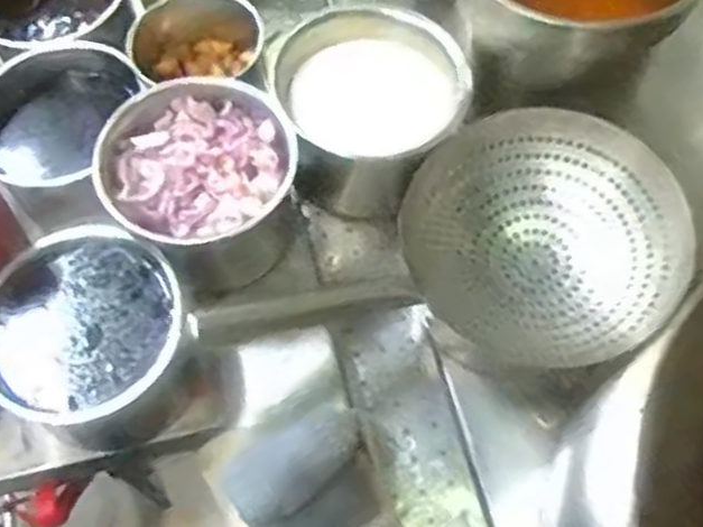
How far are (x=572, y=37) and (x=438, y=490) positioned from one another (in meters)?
0.398

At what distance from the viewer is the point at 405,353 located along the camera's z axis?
763 millimetres

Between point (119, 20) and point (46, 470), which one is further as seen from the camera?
point (119, 20)

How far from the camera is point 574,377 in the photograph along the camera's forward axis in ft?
2.420

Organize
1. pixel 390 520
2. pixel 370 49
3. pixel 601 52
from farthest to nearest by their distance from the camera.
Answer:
pixel 370 49
pixel 601 52
pixel 390 520

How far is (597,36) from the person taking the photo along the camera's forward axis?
0.702m

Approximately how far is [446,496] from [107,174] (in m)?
0.388

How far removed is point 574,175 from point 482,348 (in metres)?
0.185

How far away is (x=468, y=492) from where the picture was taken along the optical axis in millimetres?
699

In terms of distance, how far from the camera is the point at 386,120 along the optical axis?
0.754 m

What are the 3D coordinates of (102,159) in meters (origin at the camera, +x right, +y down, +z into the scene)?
(-0.209, -0.087, 0.707)

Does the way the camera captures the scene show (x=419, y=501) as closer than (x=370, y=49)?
Yes

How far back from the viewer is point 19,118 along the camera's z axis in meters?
0.820

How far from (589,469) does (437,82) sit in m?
0.362

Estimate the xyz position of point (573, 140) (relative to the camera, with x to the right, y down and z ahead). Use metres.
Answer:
(0.206, -0.114, 0.779)

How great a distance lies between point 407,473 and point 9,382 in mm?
326

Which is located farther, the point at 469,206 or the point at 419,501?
the point at 469,206

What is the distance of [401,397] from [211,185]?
9.73 inches

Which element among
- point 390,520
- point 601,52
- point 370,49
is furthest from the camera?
point 370,49

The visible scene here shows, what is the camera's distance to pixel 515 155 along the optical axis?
2.590ft

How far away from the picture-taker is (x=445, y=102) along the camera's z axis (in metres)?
0.754

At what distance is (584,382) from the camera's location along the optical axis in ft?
2.406

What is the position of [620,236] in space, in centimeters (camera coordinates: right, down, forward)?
(24.3, -2.5, 75.7)
